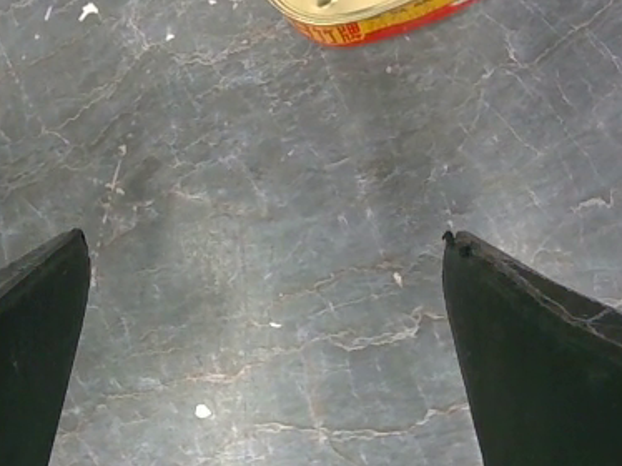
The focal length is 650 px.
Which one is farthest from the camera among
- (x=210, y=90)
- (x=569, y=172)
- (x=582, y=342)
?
(x=210, y=90)

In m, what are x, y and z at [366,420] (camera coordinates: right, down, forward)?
(0.024, 0.082, 0.297)

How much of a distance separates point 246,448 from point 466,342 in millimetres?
196

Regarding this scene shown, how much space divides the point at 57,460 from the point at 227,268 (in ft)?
0.433

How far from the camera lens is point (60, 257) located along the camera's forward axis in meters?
0.129

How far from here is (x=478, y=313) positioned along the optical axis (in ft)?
0.425

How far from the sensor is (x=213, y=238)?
30.5 centimetres

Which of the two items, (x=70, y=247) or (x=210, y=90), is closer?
(x=70, y=247)

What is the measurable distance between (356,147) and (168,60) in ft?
0.328

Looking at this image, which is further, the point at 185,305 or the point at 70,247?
the point at 185,305

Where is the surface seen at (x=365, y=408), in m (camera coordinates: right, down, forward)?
(0.024, 0.077, 0.297)

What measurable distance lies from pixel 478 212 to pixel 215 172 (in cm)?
12.0

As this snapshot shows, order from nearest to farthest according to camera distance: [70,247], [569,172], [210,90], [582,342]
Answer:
1. [582,342]
2. [70,247]
3. [569,172]
4. [210,90]

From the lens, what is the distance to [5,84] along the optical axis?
0.319 metres

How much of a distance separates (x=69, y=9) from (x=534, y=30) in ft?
0.725

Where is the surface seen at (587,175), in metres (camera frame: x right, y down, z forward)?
(0.115, -0.024, 0.275)

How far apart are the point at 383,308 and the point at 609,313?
0.193m

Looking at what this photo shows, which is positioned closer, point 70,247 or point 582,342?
point 582,342

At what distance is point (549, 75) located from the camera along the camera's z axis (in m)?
0.275

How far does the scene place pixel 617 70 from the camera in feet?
0.888

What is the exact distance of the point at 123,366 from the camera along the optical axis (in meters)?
0.316

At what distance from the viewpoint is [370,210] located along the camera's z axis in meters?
0.291

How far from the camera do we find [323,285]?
0.297m
